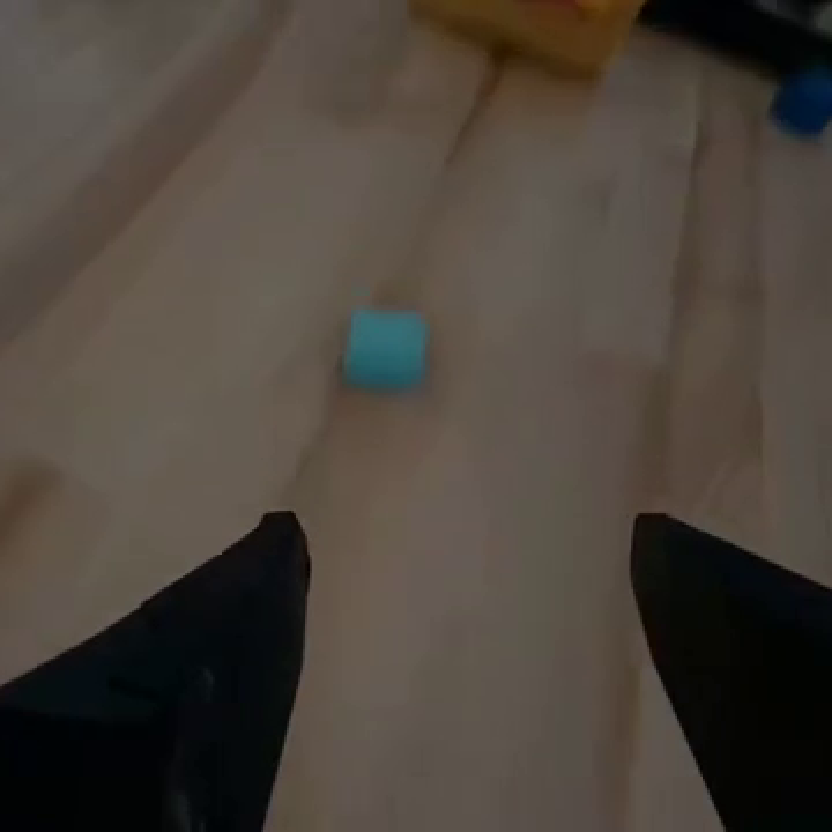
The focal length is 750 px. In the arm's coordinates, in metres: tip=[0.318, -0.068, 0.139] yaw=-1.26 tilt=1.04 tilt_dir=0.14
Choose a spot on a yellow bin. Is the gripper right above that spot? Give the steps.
Yellow bin: at (569, 42)
Going straight down, the gripper lands at: (313, 778)
Gap right in the picture ~ 0.117 m
Gap up in the picture ~ 0.423 m
Picture right, in the arm's axes = (cos(yaw), sin(yaw)) = (cos(-1.26), sin(-1.26)) = (0.306, -0.952)
Picture up, in the arm's axes = (-sin(yaw), cos(yaw)) = (0.952, 0.306)
Move = gap right * picture right + gap up * picture up = 0.117 * (0.306, -0.952) + 0.423 * (0.952, 0.306) = (0.438, 0.018) m
New position = tip + move = (0.318, -0.068) + (0.438, 0.018) = (0.756, -0.050) m
Distance to move = sqrt(0.438**2 + 0.018**2) = 0.438 m
Lined up (within 0.02 m)? 0.438 >= 0.02, so no
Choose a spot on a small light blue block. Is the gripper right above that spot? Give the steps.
Small light blue block: at (389, 333)
Going straight down, the gripper lands at: (313, 778)
Gap right in the picture ~ 0.013 m
Gap up in the picture ~ 0.157 m
Picture right, in the arm's axes = (cos(yaw), sin(yaw)) = (cos(-1.26), sin(-1.26)) = (0.306, -0.952)
Picture up, in the arm's axes = (-sin(yaw), cos(yaw)) = (0.952, 0.306)
Move = gap right * picture right + gap up * picture up = 0.013 * (0.306, -0.952) + 0.157 * (0.952, 0.306) = (0.153, 0.036) m
New position = tip + move = (0.318, -0.068) + (0.153, 0.036) = (0.471, -0.032) m
Distance to move = sqrt(0.153**2 + 0.036**2) = 0.157 m
Lined up (within 0.02 m)? 0.157 >= 0.02, so no
